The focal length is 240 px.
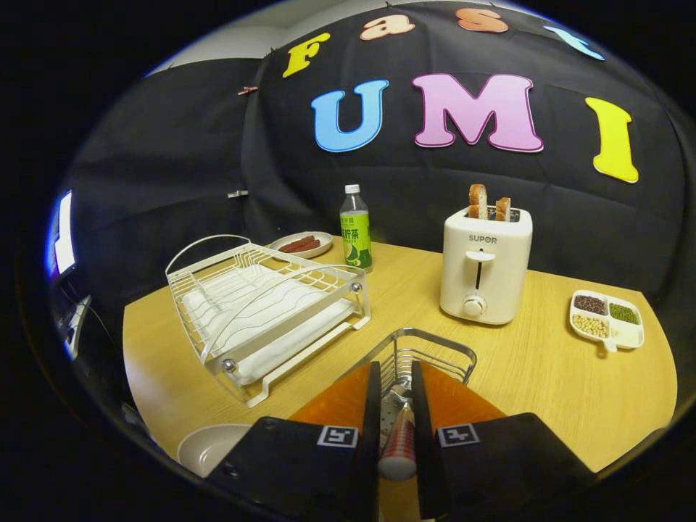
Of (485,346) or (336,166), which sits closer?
(485,346)

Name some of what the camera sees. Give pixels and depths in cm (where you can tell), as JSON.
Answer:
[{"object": "white toaster", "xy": [485, 272], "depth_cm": 25.8}, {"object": "spoon", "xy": [398, 438]}, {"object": "small dish", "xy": [301, 246]}, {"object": "wire basket", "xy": [428, 352]}, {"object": "divided tray", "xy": [609, 318]}, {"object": "wooden table", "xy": [566, 391], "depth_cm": 13.1}]

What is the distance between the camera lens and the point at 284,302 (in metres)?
0.414

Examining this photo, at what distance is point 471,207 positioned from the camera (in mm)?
311

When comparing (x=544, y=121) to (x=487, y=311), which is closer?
(x=487, y=311)

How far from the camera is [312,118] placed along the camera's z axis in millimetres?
737

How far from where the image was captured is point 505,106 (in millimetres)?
367

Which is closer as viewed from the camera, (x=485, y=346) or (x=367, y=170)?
(x=485, y=346)

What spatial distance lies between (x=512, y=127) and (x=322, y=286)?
2.027 feet

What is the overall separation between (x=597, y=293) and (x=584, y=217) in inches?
10.12

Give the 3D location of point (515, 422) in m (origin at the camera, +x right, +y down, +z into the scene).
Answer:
(0.055, 0.067, 0.049)

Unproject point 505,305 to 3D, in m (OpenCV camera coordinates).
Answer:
(0.205, 0.068, 0.258)

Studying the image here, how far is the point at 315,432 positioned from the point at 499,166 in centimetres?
63.8

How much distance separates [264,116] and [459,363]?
1294 mm

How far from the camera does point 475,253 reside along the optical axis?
0.254m

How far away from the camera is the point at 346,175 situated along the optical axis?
0.745 m

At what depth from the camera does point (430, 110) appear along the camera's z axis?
49.2 cm

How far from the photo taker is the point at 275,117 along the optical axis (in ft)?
2.801
